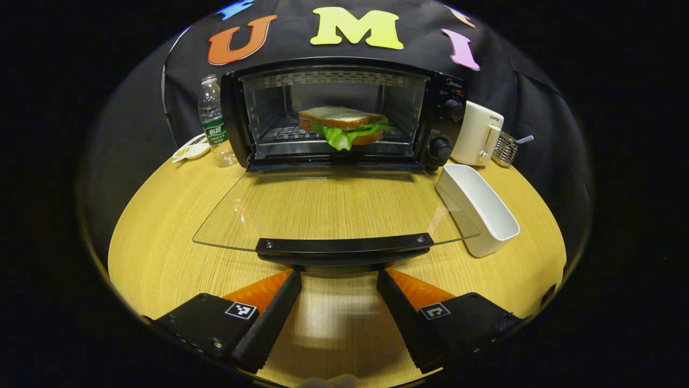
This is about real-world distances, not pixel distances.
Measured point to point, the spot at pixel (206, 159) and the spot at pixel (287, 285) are 389 millimetres apart.
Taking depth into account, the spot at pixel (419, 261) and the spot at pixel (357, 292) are 72 millimetres apart.
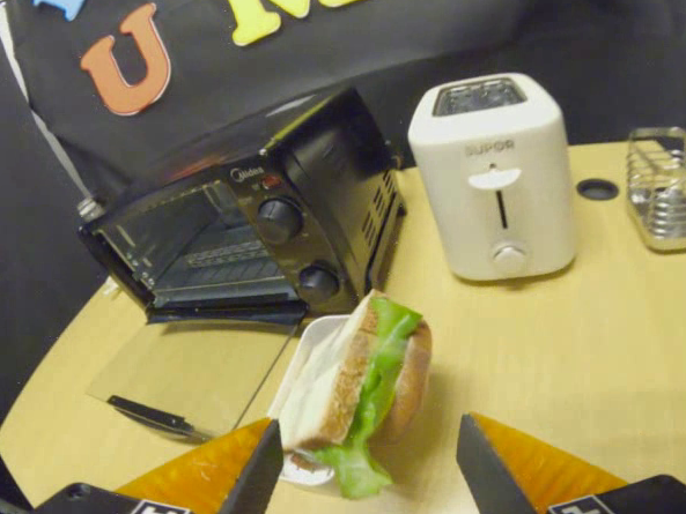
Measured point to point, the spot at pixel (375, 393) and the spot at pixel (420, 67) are 624 millimetres apart.
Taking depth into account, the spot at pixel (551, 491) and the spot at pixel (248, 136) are 346 millimetres apart.
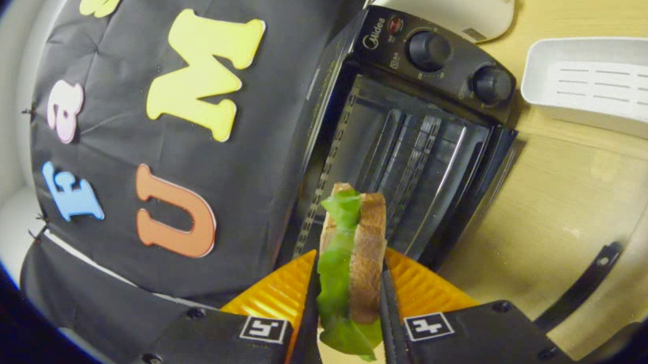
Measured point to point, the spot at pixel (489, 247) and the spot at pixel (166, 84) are 816 millimetres apart.
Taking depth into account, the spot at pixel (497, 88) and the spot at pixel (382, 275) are 193 millimetres apart.
